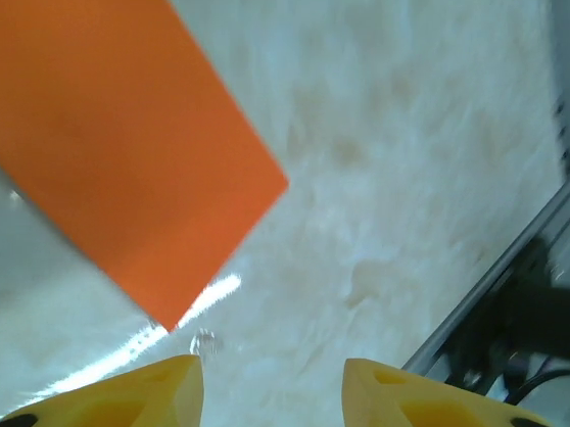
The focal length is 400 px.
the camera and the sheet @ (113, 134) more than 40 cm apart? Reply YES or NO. NO
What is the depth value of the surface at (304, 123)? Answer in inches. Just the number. 8.5
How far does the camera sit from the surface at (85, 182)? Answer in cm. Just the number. 14.6
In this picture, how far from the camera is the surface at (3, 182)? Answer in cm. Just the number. 13.0
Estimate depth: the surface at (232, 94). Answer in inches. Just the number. 7.4
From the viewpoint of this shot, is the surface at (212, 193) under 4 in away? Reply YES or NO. NO
